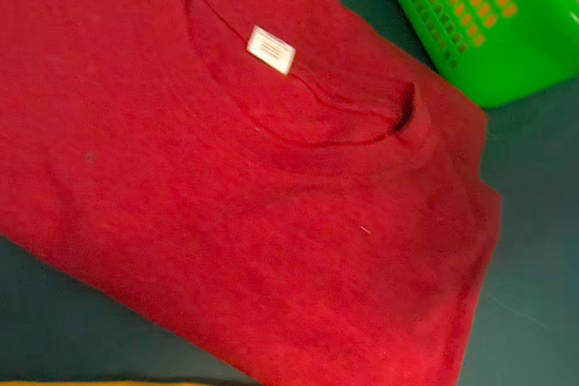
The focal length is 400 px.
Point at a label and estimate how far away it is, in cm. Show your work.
Location: (270, 49)
Endpoints: (249, 38), (292, 62)
Size in the image = √((292 - 249)² + (62 - 38)²) = 49 px
True size ≈ 2.8 cm
Distance from the camera = focal length × true size / size in the image = 400 × 2.8 / 49 = 22.9 cm
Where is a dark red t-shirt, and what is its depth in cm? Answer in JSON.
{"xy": [282, 211], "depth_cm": 21.0}
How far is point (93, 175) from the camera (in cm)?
18.6
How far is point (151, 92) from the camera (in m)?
0.205
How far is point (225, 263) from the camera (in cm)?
19.4
